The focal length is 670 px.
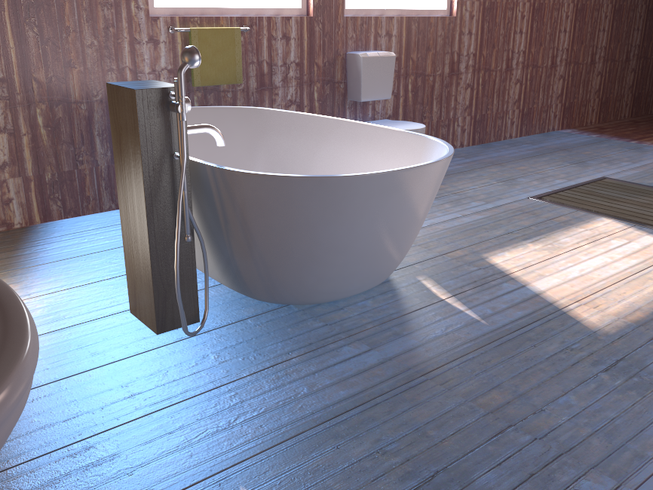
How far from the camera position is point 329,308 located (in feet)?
9.50

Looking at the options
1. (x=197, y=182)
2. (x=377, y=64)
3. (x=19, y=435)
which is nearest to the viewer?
(x=19, y=435)

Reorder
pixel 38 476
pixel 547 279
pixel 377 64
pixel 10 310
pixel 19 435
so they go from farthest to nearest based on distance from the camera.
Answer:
1. pixel 377 64
2. pixel 547 279
3. pixel 19 435
4. pixel 38 476
5. pixel 10 310

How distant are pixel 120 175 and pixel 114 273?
81 cm

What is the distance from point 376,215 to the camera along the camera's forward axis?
103 inches

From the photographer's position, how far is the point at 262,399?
7.30 ft

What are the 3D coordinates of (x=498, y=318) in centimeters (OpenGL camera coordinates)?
(72, -31, -281)

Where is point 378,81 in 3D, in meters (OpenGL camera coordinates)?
(0.41, 1.26, -5.17)

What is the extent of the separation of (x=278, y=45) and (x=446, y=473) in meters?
3.58

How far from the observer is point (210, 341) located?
260 centimetres

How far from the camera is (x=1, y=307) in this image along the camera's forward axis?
0.67m

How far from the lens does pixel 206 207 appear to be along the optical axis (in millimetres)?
2746

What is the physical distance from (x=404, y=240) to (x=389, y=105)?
2.91 meters

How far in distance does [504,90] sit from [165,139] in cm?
473

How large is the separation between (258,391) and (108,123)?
8.17 feet

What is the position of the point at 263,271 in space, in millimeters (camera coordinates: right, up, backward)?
(-257, -110, -2738)

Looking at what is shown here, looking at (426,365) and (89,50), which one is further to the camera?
(89,50)

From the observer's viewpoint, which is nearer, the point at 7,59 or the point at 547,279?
the point at 547,279

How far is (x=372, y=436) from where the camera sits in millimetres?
2032

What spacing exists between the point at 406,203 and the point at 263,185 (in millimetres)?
598

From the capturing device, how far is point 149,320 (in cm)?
269

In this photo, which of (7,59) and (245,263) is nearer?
(245,263)

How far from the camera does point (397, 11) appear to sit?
5.41 meters
